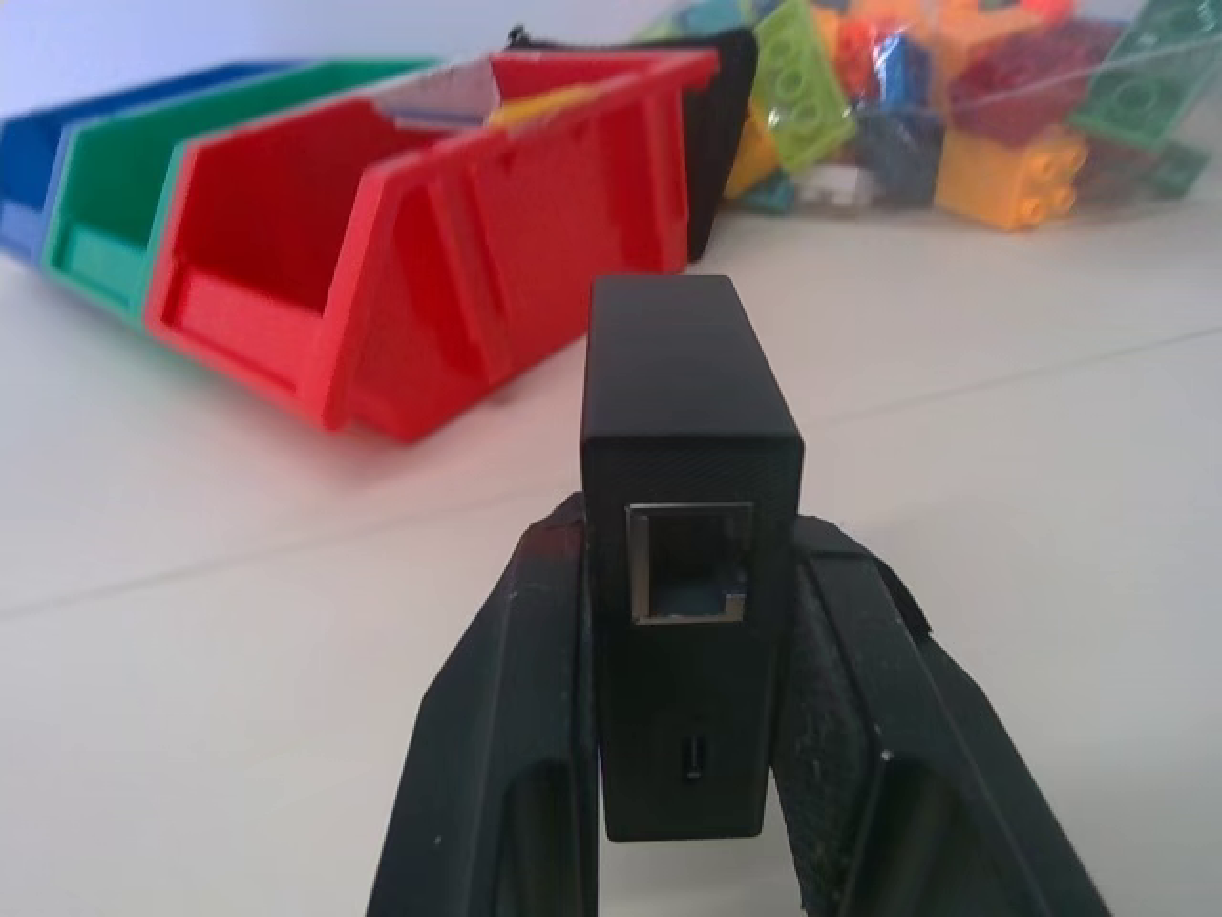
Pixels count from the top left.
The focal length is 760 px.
Q: How much jaw opening does the small black box require? [m]
A: About 0.019 m.
Q: How long is the small black box, measured along its longest visible side? [m]
A: About 0.071 m.
